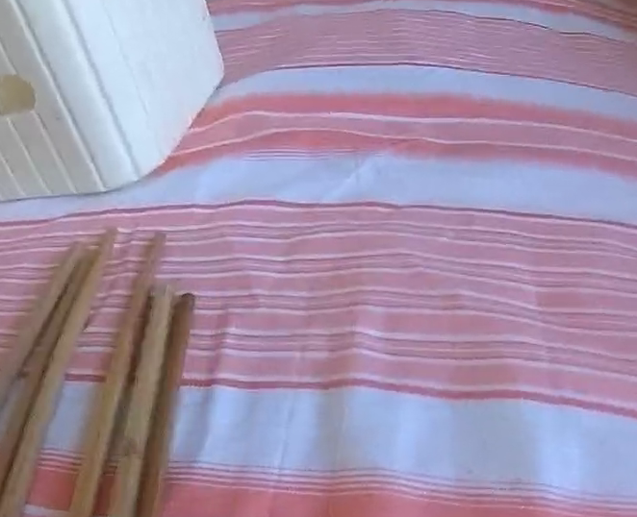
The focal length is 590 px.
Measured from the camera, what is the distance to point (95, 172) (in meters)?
0.24

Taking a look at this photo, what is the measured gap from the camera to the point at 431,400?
156 mm

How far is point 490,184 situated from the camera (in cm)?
22.2

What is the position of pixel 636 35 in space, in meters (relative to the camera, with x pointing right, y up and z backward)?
(0.213, 0.167, -0.341)

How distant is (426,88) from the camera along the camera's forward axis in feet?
0.91

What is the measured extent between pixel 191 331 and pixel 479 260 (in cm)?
9.6

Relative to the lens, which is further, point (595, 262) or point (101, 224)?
point (101, 224)

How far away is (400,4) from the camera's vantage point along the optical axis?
0.37 m

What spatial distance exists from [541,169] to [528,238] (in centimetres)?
4.4

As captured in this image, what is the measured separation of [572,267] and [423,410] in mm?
78

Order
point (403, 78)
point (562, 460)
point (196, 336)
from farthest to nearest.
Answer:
point (403, 78)
point (196, 336)
point (562, 460)

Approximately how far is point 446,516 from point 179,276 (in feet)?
0.40

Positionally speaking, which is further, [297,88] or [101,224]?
[297,88]

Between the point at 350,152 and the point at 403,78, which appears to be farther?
the point at 403,78

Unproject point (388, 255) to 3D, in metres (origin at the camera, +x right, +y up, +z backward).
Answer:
(0.023, 0.002, -0.198)

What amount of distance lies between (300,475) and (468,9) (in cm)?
32.5

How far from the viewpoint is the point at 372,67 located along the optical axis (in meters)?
0.29

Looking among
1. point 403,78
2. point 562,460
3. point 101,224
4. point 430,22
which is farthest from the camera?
point 430,22

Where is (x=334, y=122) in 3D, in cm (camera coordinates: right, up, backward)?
(0.8, 6.1, -26.0)

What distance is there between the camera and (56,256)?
8.73 inches

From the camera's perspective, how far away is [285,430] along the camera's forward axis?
0.15 metres

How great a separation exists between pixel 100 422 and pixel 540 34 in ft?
1.05

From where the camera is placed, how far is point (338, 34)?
334 mm
